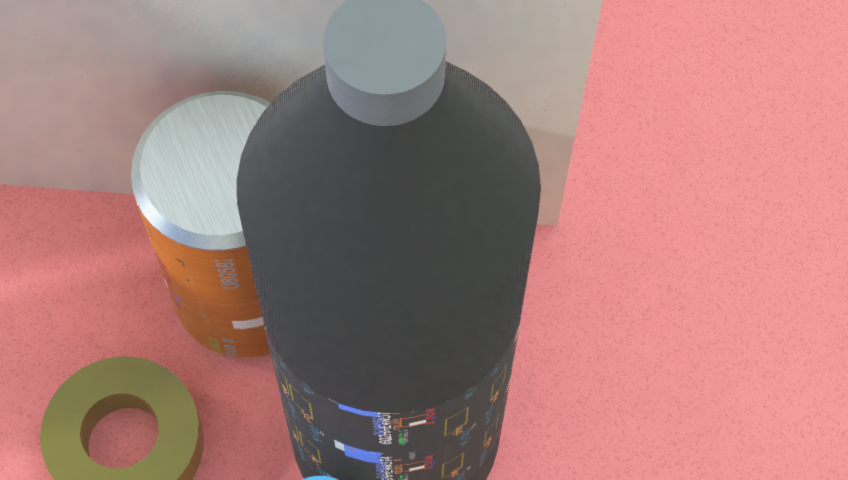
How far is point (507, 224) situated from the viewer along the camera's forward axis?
1.451 feet

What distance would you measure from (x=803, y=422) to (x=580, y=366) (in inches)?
3.81

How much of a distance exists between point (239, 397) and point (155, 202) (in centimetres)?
12.8

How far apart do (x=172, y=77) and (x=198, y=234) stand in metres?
0.076

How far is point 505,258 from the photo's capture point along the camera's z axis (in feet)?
1.462

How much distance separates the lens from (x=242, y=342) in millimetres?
662

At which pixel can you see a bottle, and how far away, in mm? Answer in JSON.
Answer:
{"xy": [390, 250], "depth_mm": 426}

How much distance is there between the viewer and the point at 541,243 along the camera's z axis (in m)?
0.707

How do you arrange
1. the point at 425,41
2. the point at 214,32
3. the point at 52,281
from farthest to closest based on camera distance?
the point at 52,281
the point at 214,32
the point at 425,41

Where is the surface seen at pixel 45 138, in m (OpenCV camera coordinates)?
(-0.160, -0.043, 0.672)

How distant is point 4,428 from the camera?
2.199 feet

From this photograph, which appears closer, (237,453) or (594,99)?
(237,453)

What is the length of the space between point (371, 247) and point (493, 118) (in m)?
0.051

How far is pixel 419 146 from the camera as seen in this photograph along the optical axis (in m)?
0.407

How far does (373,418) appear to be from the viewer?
20.42 inches

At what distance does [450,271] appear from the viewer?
1.426 ft

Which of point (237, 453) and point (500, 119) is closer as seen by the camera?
point (500, 119)

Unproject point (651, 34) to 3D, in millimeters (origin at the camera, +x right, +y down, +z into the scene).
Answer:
(108, -97, 752)
